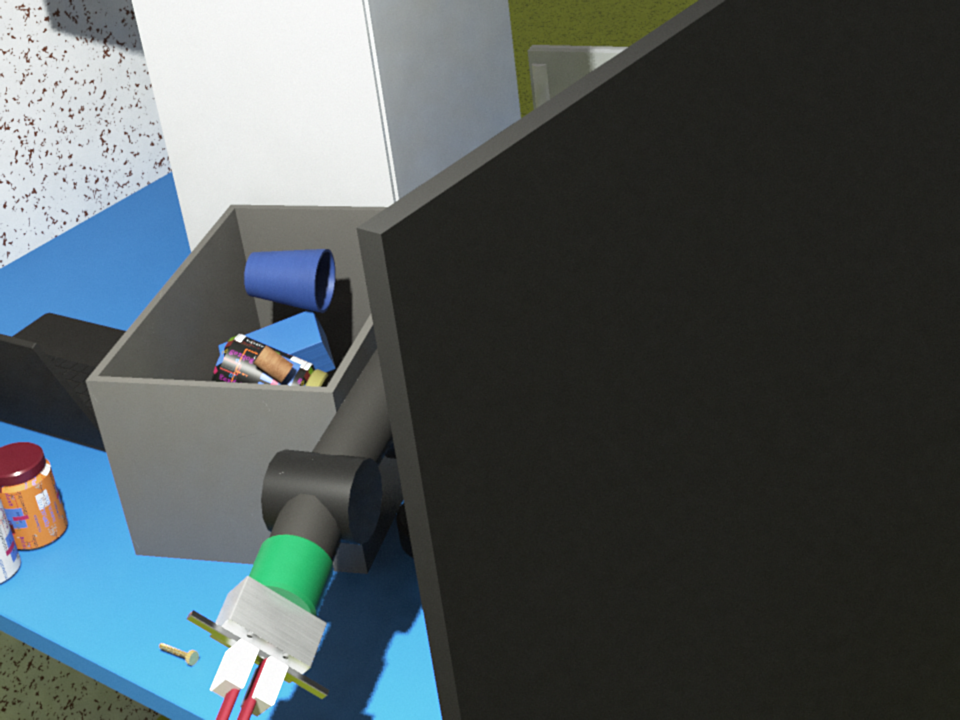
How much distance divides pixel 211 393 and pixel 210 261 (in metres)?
0.312

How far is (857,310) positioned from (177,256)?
1.047 meters

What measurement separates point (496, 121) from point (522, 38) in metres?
3.361

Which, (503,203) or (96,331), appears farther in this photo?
(96,331)

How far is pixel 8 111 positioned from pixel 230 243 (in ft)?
1.893

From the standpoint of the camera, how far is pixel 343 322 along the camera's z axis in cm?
195.3

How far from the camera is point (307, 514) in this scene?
4.490 ft

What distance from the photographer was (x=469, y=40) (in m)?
2.030

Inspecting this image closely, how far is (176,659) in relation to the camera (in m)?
1.573

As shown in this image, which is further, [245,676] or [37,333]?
[37,333]

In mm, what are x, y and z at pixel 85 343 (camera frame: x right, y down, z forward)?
(-508, -21, 2097)

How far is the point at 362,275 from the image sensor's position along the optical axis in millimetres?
1909

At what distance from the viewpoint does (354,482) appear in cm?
138.2

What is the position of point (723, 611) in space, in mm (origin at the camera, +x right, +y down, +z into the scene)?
(233, 240, 1559)

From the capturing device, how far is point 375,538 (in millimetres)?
1669

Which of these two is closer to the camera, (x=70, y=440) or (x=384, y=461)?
(x=384, y=461)

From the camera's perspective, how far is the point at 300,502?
1.380 meters
